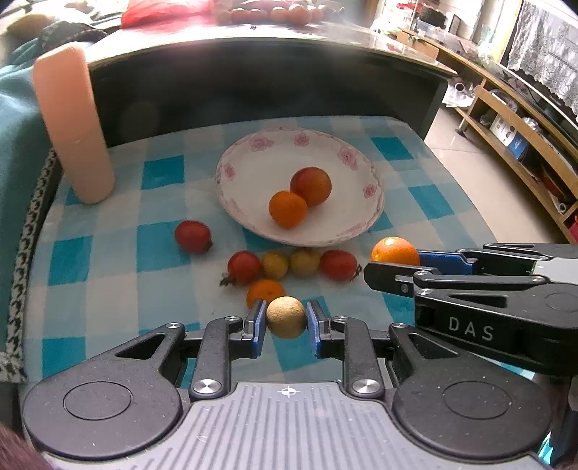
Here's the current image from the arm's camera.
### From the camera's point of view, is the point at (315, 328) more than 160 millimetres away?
nope

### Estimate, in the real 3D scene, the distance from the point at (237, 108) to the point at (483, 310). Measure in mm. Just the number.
379

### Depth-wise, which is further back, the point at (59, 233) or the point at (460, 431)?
point at (59, 233)

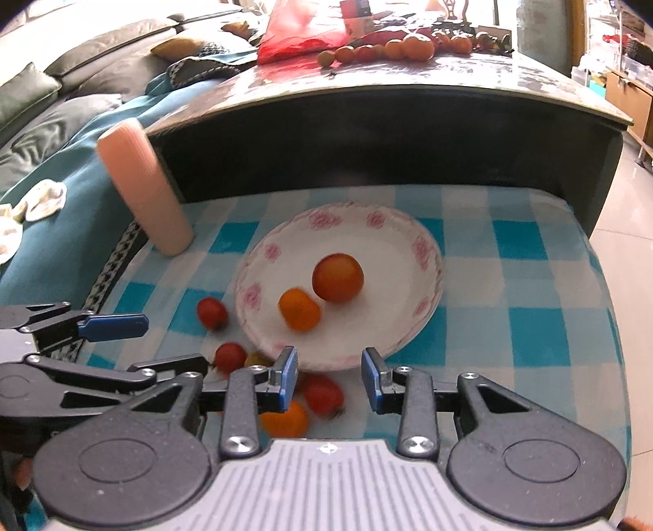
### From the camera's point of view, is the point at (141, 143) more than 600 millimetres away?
nope

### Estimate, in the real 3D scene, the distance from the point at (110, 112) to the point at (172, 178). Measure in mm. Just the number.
360

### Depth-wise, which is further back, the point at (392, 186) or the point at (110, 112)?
point at (110, 112)

